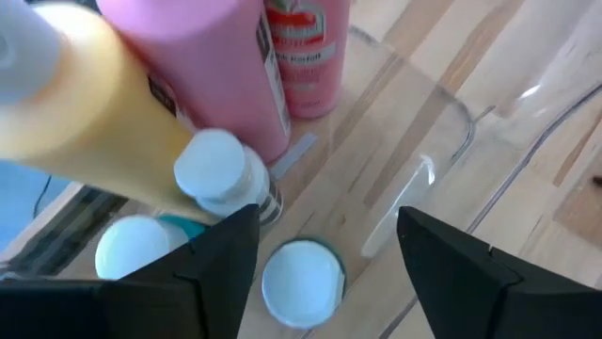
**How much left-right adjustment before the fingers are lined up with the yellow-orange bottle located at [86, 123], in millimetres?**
70 millimetres to the left

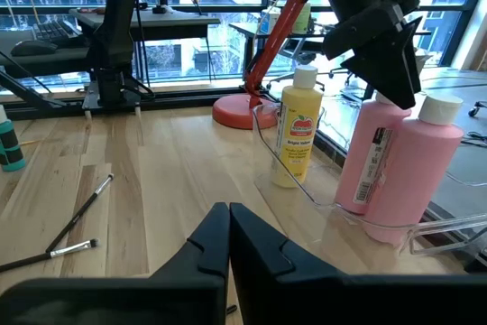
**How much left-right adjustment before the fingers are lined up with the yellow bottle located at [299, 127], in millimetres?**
110 millimetres to the right

